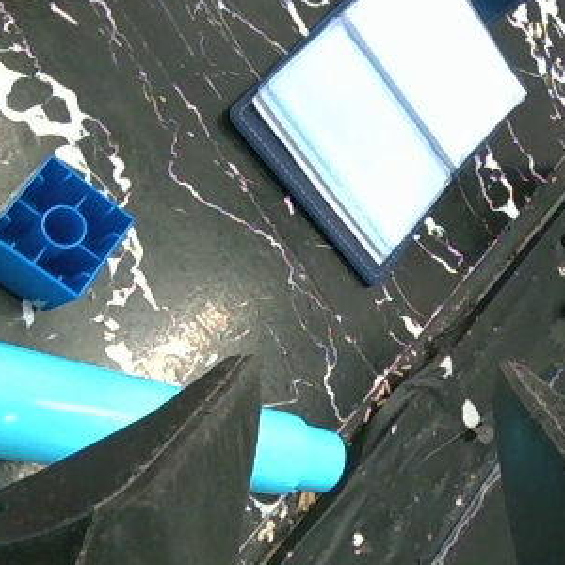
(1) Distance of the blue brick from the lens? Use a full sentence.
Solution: In camera coordinates, the blue brick has a depth of 0.218m.
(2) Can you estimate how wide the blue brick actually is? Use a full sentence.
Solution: The blue brick is roughly 0.032m across.
